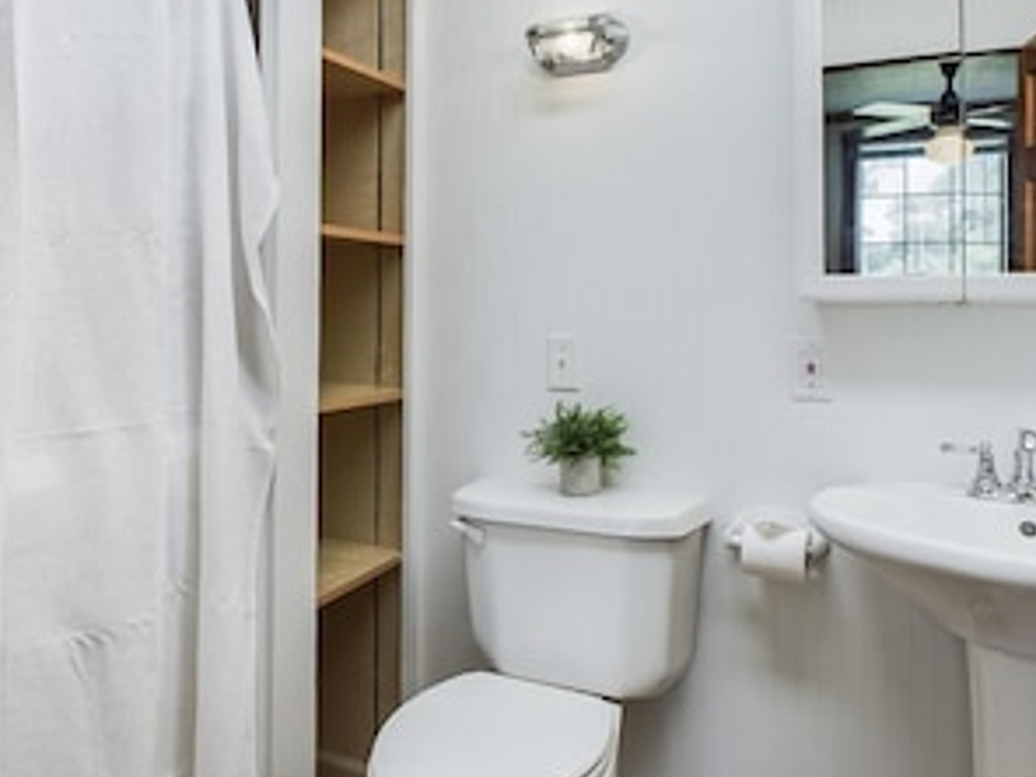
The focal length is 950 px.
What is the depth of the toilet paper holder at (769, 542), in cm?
165.4
